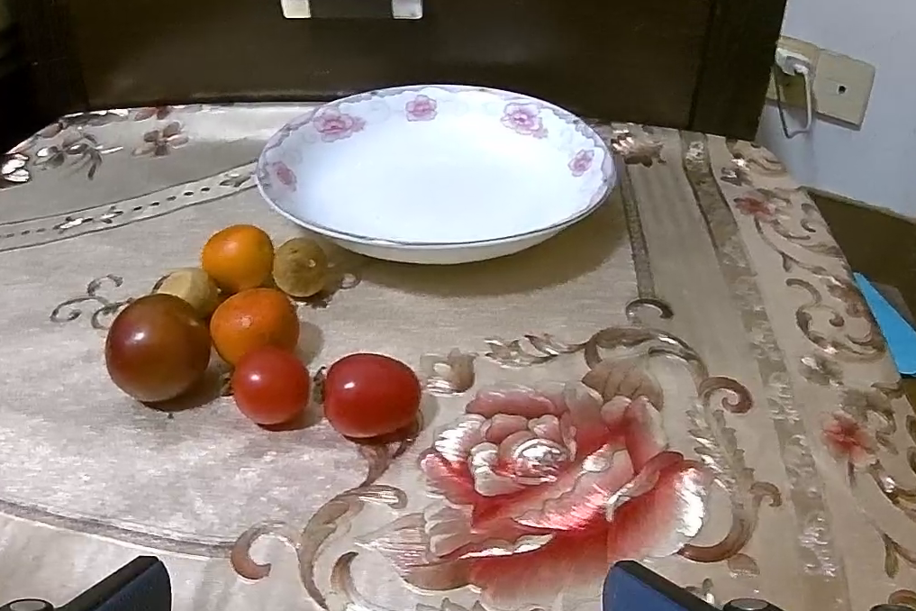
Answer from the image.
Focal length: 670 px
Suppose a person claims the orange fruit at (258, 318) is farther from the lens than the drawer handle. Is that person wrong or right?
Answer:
wrong
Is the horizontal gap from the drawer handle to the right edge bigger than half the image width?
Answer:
yes
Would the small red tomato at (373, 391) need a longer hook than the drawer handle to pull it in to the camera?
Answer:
no
